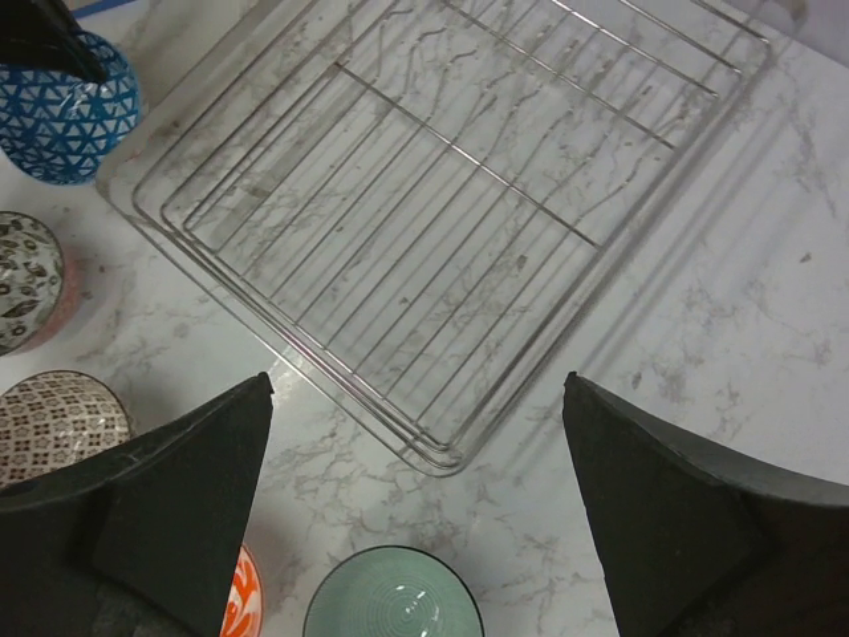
Relative to the gripper's fingertips, the more distant of the blue patterned bowl @ (63,122) and the dish rack @ (407,186) is the blue patterned bowl.
To get to the spot where the dish rack @ (407,186) is, the green bowl @ (388,591) should go, by the camera's axes, 11mm right, 301mm up and 93mm forward.
